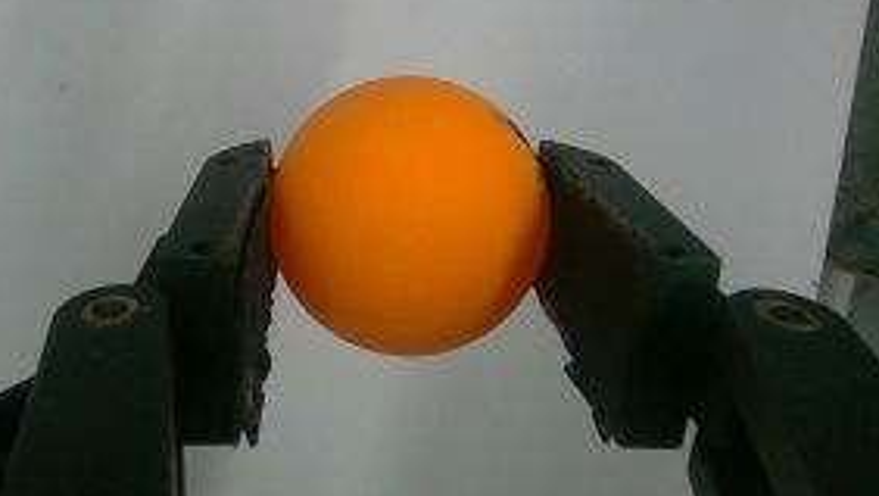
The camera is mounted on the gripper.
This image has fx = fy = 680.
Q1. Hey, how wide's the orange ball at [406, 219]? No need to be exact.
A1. ~3 centimetres

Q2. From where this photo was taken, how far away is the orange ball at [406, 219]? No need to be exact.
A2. ~8 centimetres

